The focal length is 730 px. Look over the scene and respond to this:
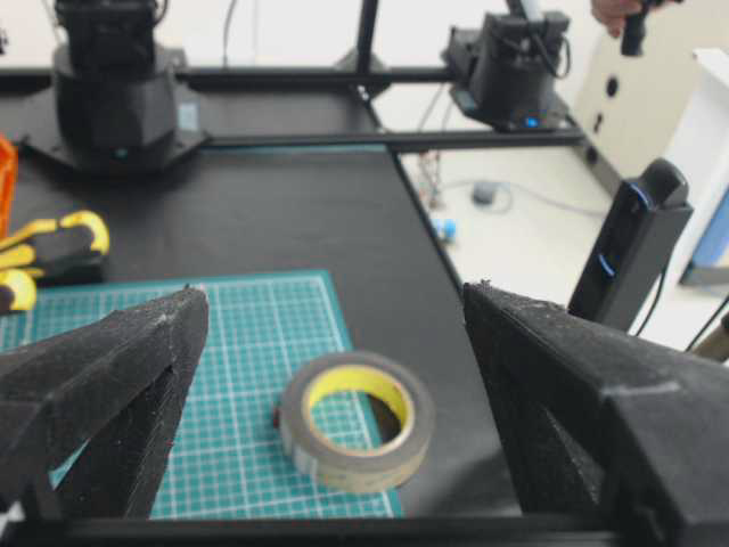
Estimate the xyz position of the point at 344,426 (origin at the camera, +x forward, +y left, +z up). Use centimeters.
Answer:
(55.9, 0.5, -12.2)

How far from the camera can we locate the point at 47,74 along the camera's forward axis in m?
0.86

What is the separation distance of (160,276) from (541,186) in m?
1.64

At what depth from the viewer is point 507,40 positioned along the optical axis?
2.788ft

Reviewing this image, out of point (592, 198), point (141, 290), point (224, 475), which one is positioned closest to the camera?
point (224, 475)

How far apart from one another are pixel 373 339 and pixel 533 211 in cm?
147.6

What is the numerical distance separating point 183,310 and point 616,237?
1.139ft

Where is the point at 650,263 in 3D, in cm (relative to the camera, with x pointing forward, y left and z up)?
(43.1, -17.9, 0.3)

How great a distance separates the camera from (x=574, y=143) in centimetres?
92.6

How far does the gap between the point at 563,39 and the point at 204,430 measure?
0.61m

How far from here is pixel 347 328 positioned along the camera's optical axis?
2.100 feet

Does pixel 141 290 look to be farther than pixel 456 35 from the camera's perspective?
No

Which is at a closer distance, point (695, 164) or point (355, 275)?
point (355, 275)

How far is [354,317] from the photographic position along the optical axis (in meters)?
0.65

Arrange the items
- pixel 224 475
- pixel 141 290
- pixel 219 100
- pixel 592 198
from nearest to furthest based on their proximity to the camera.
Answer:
pixel 224 475, pixel 141 290, pixel 219 100, pixel 592 198

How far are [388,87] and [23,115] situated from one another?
17.92 inches

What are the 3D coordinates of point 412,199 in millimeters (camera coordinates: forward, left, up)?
(794, -68, 75)

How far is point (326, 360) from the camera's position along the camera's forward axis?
567 mm

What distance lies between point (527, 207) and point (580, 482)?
77.33 inches

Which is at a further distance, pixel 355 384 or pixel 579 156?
pixel 579 156

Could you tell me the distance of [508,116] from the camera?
898mm

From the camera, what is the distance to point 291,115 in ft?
2.92

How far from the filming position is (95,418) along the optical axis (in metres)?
0.10
